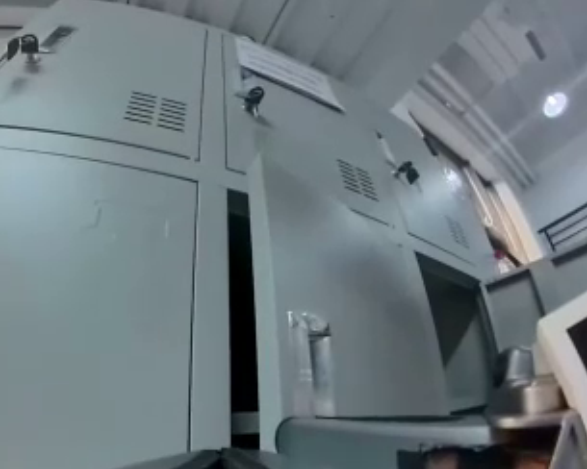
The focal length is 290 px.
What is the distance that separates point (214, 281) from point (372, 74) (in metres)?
1.685

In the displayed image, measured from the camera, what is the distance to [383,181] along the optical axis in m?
0.507

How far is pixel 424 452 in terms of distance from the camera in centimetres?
8.4

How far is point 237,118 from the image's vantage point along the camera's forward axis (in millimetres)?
382

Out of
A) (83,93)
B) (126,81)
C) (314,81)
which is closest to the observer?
(83,93)

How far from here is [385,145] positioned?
614mm

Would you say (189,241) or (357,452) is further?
(189,241)

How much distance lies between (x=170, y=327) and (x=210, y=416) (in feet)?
0.228

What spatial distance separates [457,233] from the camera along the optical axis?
0.596 meters

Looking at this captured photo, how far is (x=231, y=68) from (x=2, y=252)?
1.441 ft

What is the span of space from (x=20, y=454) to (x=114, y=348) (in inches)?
3.55

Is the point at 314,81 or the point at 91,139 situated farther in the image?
the point at 314,81

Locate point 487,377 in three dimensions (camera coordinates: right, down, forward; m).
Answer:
(0.401, 0.254, 0.504)

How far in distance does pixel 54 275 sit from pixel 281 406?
0.175m

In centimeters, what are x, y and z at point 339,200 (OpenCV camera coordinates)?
(6.0, -4.4, 39.5)

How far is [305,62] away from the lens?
1.674 m

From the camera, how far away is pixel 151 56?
1.248 ft

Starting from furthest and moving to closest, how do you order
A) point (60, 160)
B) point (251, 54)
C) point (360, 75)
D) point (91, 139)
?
1. point (360, 75)
2. point (251, 54)
3. point (91, 139)
4. point (60, 160)

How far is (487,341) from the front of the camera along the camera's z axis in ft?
1.723

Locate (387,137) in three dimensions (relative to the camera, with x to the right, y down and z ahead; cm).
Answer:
(20.3, -21.1, 65.1)

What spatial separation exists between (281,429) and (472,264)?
1.877 feet

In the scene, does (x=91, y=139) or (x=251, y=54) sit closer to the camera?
(x=91, y=139)

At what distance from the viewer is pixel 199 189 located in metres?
0.274
